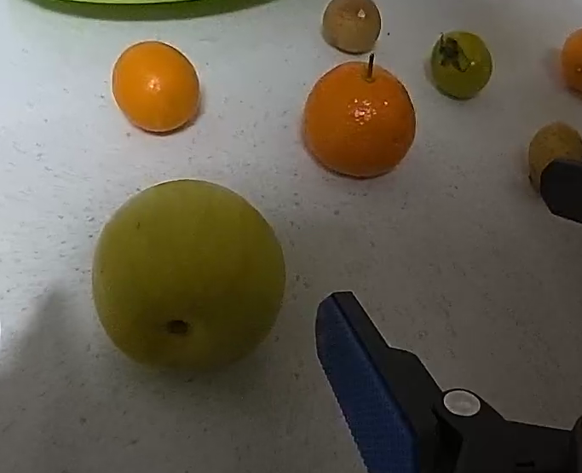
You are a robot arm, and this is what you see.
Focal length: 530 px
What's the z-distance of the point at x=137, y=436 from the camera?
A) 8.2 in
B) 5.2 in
B)

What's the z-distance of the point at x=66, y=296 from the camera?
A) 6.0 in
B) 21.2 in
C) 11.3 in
A)

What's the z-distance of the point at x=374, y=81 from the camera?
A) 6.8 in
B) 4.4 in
A)

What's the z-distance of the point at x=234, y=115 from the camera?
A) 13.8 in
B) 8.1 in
B)

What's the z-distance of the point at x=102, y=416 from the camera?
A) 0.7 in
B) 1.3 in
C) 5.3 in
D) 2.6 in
C)

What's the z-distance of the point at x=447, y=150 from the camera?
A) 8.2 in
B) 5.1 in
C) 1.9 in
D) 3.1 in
A)

